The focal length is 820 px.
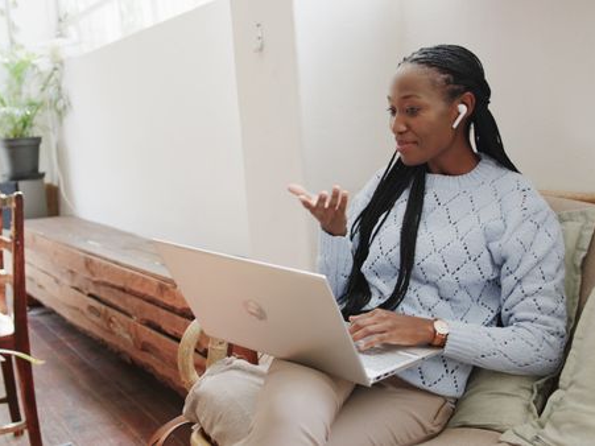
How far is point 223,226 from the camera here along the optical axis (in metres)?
3.46

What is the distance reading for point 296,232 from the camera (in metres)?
2.58

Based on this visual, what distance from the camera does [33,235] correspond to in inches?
179

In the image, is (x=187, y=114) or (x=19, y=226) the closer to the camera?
(x=19, y=226)

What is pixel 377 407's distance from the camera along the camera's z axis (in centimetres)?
158

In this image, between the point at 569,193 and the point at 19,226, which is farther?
the point at 19,226

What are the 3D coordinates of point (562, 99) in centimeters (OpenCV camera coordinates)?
(67, -31, 210)

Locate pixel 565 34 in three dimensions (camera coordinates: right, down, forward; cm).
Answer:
(67, -47, 207)

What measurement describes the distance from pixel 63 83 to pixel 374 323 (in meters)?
4.32

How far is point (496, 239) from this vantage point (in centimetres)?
168

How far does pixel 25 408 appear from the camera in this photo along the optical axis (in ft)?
8.85

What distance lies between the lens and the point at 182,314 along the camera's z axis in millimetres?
2822

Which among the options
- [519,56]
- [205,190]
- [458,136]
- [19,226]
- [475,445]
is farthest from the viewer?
[205,190]

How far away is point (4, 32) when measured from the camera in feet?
18.6

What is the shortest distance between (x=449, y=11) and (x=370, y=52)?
0.29 meters

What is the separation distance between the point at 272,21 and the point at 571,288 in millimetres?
1306

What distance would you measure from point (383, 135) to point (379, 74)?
0.19 m

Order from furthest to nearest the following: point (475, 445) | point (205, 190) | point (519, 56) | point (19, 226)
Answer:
point (205, 190)
point (19, 226)
point (519, 56)
point (475, 445)

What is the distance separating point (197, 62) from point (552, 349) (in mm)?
2318

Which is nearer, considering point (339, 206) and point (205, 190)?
point (339, 206)

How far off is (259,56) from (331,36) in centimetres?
26

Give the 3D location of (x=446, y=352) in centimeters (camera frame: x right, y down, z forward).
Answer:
(28, 25, 156)

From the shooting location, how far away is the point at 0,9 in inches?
223
